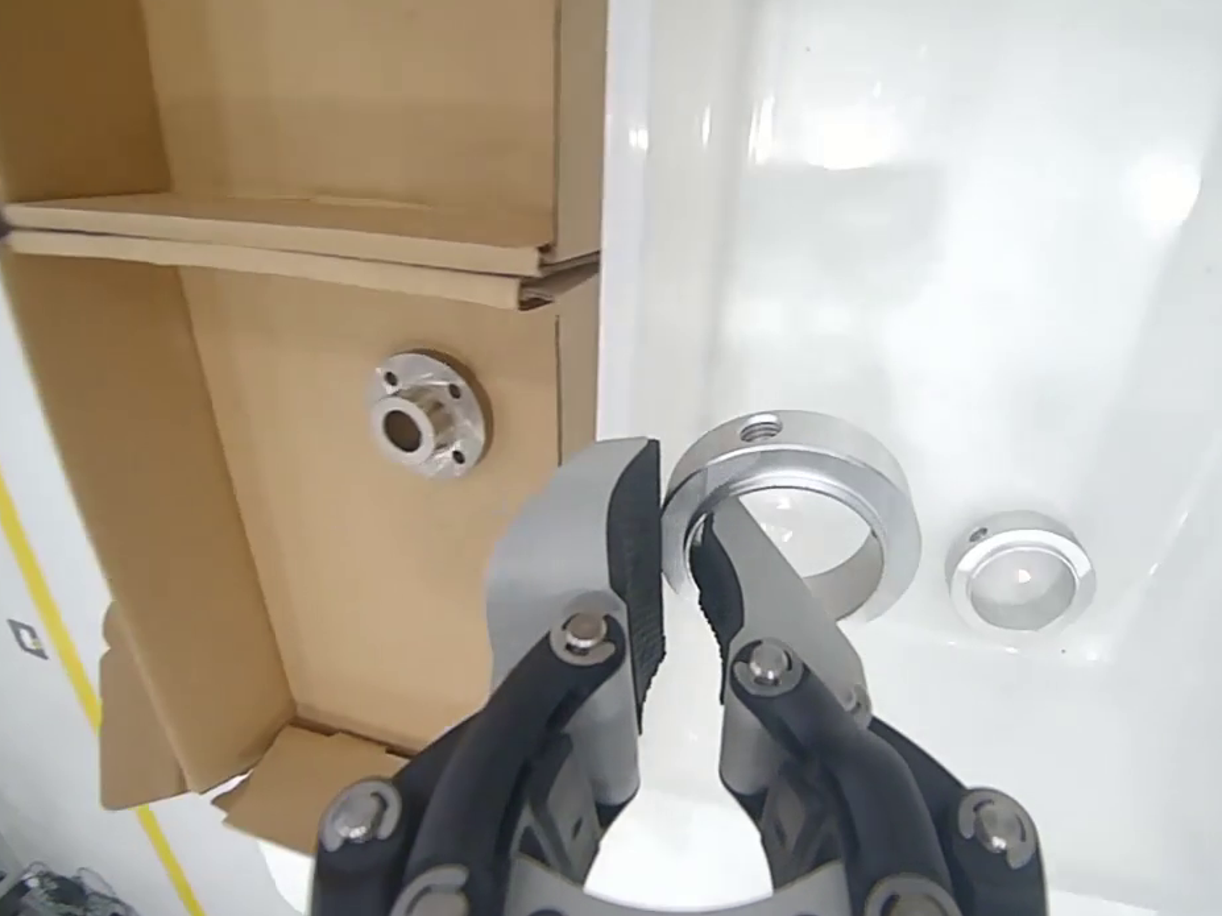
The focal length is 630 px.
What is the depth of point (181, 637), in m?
0.323
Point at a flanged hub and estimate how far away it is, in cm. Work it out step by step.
Pixel: (429, 418)
Edges: (369, 414), (489, 414)
Size in pixels = 489 - 369 = 120 px
True size: about 4.8 cm
Distance = focal length * true size / size in pixels = 630 * 4.8 / 120 = 25.2 cm
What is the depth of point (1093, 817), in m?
0.282
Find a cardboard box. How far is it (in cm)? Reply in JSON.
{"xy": [236, 486], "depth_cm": 32.3}
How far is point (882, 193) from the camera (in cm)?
19.6
